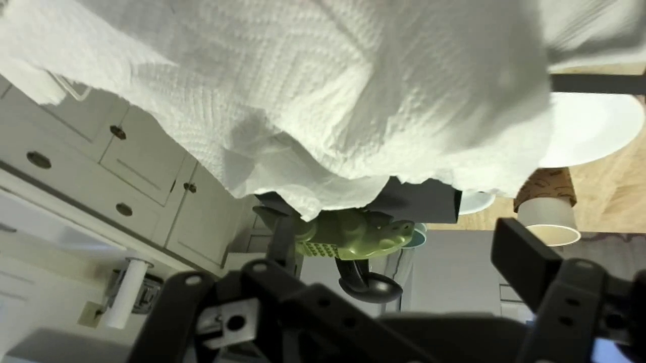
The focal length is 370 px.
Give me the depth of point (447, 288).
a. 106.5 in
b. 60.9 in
b.
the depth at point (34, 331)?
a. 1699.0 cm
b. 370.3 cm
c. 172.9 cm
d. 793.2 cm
c.
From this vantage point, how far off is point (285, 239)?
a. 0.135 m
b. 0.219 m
a.
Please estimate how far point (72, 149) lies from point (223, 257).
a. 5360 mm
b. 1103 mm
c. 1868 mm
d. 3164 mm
b.
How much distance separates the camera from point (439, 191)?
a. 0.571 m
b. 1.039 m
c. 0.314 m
c.
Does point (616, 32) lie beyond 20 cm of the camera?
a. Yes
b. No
a.
